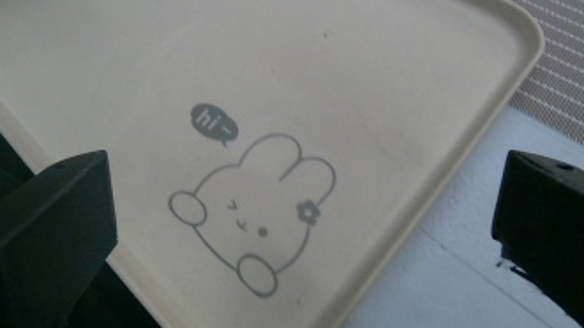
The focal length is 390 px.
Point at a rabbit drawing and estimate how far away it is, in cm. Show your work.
Pixel: (254, 214)
Opposite edges: (213, 253), (312, 155)
Size in pixels = sqrt((312 - 213)^2 + (253 - 155)^2) = 139 px
True size ≈ 7.0 cm
Distance = focal length * true size / size in pixels = 390 * 7.0 / 139 = 19.6 cm
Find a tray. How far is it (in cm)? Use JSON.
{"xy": [247, 36], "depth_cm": 24.8}
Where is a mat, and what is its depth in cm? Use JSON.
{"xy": [565, 62], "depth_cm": 23.0}
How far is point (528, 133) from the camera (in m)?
0.21
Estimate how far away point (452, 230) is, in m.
0.18
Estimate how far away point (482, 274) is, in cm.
17.0
